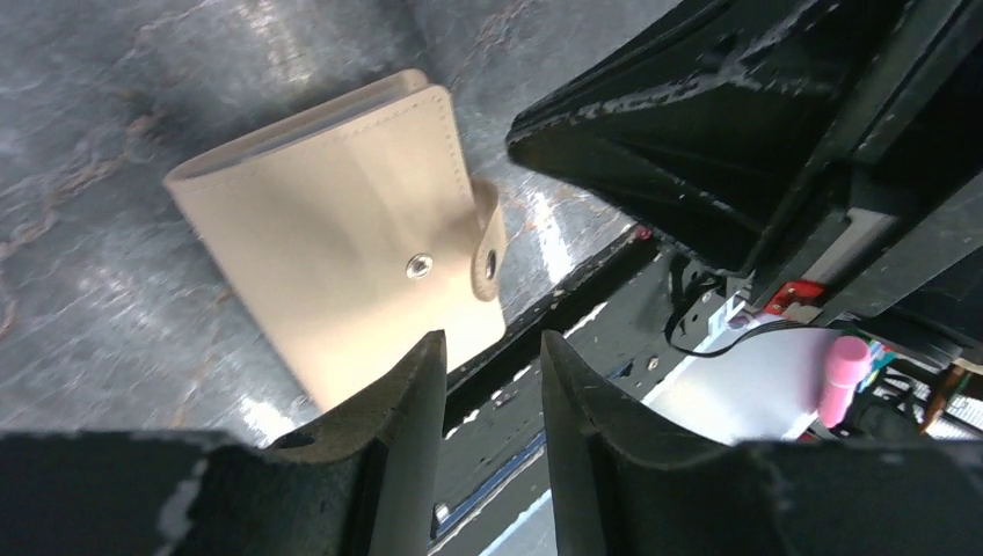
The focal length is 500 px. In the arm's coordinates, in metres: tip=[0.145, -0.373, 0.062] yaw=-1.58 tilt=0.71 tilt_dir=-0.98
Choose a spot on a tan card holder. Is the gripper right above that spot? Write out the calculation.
Tan card holder: at (346, 222)
Going straight down, the gripper lands at: (432, 292)
Offset right in the image ≈ -0.027 m
Offset up in the image ≈ 0.033 m
Image right, in the arm's axes = (cos(yaw), sin(yaw)) = (cos(-1.58), sin(-1.58)) = (-0.009, -1.000)
Image up, in the arm's axes = (-sin(yaw), cos(yaw)) = (1.000, -0.009)
Move = offset right * image right + offset up * image up = -0.027 * (-0.009, -1.000) + 0.033 * (1.000, -0.009) = (0.033, 0.027) m
Goal = tip + move = (0.145, -0.373) + (0.033, 0.027) = (0.178, -0.346) m
Distance to move = sqrt(0.033^2 + 0.027^2) = 0.043 m
Lined up (within 0.02 m)? 0.043 >= 0.02, so no
